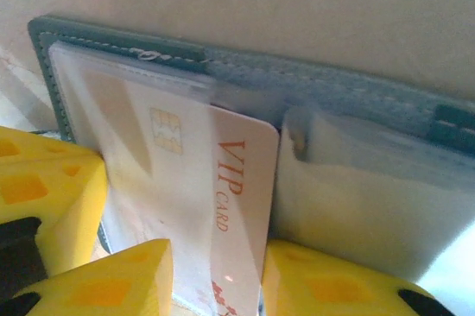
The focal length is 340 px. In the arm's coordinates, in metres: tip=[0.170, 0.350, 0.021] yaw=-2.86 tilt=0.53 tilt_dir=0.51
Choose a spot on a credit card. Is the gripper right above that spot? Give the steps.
Credit card: pixel (240, 179)
Spot straight below the gripper: (216, 254)
Gap right in the picture ≈ 0.006 m
Gap up in the picture ≈ 0.029 m
Picture right, in the arm's axes = (cos(yaw), sin(yaw)) = (cos(-2.86), sin(-2.86)) = (-0.961, -0.278)
Picture up, in the arm's axes = (-sin(yaw), cos(yaw)) = (0.278, -0.961)
Move = gap right × picture right + gap up × picture up = 0.006 × (-0.961, -0.278) + 0.029 × (0.278, -0.961) = (0.002, -0.030) m
New position = tip + move = (0.170, 0.350) + (0.002, -0.030) = (0.172, 0.320) m
Distance to move = √(0.002² + (-0.030)²) = 0.030 m
Lined up (within 0.02 m)? 0.030 ≥ 0.02, so no
